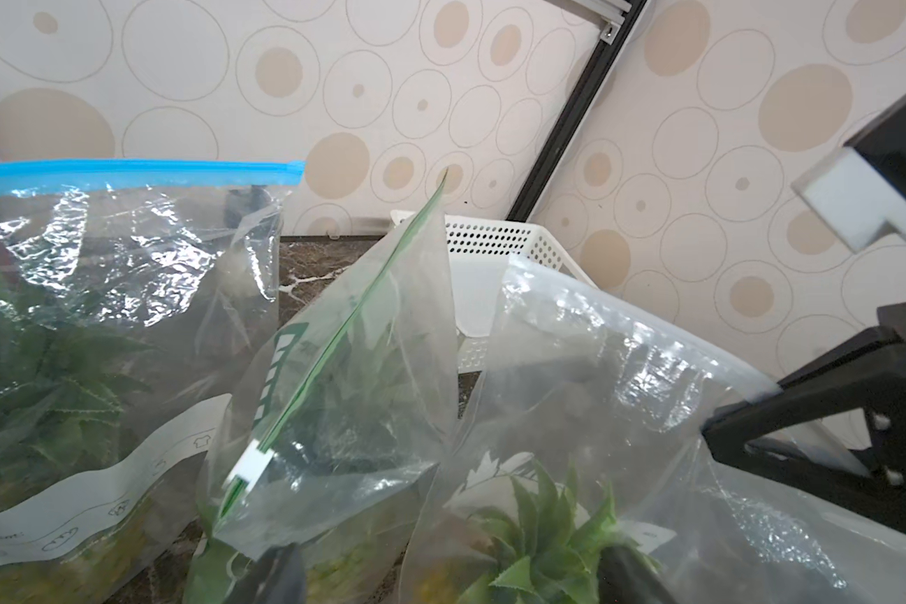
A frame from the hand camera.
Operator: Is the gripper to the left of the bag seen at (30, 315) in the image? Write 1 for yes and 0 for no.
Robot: 0
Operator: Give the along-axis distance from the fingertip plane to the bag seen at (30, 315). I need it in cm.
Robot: 9.9 centimetres
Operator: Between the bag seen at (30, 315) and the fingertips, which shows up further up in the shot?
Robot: the bag seen at (30, 315)
